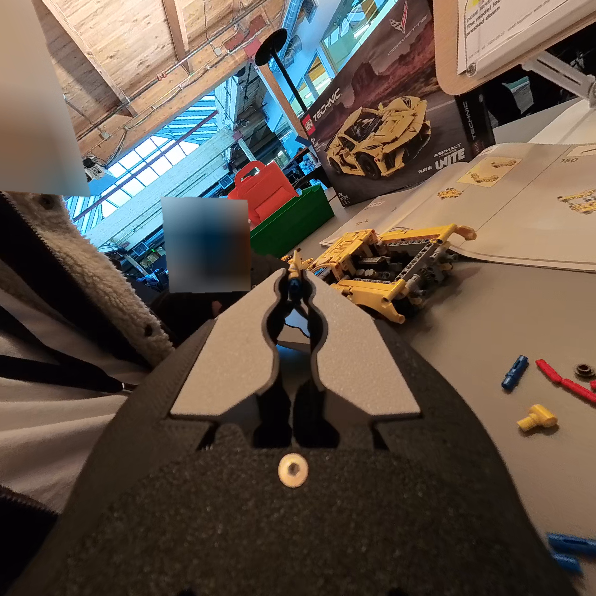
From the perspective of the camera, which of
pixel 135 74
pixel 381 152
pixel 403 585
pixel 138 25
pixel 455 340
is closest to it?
pixel 403 585

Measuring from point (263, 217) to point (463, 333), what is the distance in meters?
1.178

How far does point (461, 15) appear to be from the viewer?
307 mm

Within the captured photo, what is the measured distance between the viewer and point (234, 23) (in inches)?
155.11

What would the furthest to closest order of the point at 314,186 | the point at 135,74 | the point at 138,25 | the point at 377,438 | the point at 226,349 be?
the point at 135,74 → the point at 138,25 → the point at 314,186 → the point at 226,349 → the point at 377,438

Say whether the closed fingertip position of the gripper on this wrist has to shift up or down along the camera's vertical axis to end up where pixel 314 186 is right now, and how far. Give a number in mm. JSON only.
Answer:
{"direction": "up", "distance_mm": 333}

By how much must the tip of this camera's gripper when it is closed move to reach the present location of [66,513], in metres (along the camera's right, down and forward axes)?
(-0.043, 0.056, -0.105)

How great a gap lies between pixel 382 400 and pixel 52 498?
235mm

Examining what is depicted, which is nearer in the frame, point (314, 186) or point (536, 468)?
point (536, 468)

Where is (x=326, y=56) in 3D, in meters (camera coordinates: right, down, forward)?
(0.568, -4.777, 4.949)

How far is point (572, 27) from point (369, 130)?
0.335 m

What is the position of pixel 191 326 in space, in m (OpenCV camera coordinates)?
(-0.140, 0.037, 0.331)

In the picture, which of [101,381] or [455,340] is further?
[101,381]

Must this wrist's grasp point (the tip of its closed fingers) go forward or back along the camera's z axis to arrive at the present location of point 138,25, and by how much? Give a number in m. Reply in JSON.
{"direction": "forward", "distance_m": 3.156}

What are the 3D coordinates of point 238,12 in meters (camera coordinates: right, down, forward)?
(-0.994, -4.779, 4.182)

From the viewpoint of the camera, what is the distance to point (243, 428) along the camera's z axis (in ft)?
0.226

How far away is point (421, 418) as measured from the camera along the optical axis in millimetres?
63

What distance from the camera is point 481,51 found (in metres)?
0.295

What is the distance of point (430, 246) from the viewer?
236 millimetres

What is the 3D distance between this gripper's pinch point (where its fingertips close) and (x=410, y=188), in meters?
0.506

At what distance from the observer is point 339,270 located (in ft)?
0.941

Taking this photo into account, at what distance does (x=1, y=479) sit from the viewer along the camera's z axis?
153 millimetres

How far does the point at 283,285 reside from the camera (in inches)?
4.80

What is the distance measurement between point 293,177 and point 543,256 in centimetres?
519.0

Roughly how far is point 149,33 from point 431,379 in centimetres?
552.3

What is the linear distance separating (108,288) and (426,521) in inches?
12.98

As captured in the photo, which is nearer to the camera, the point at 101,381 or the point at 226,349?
the point at 226,349
